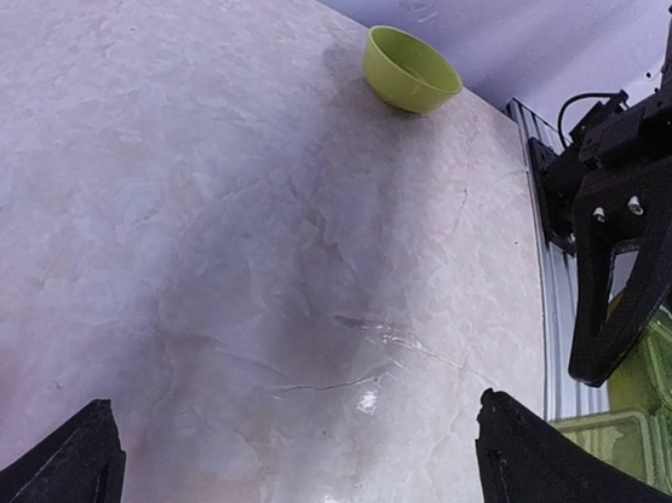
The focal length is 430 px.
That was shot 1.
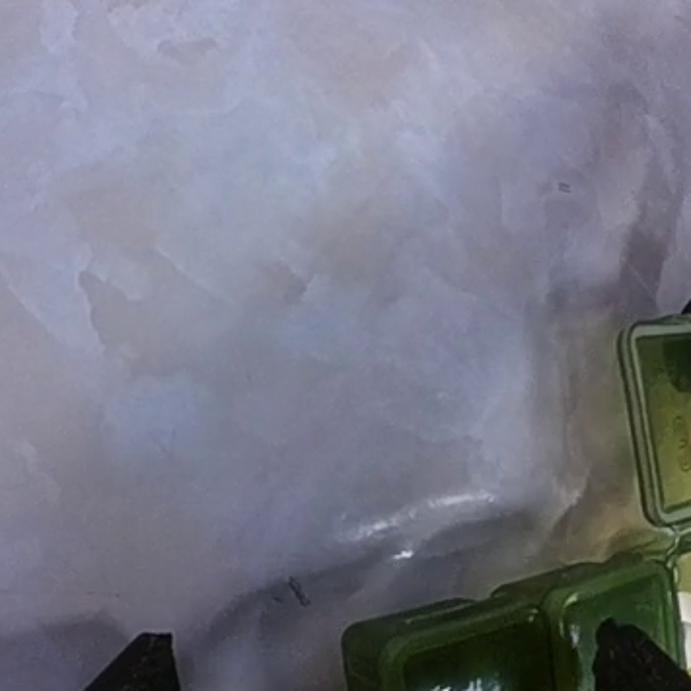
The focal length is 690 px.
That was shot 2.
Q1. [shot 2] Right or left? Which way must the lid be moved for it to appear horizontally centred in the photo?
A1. Left.

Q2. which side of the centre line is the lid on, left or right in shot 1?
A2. Right.

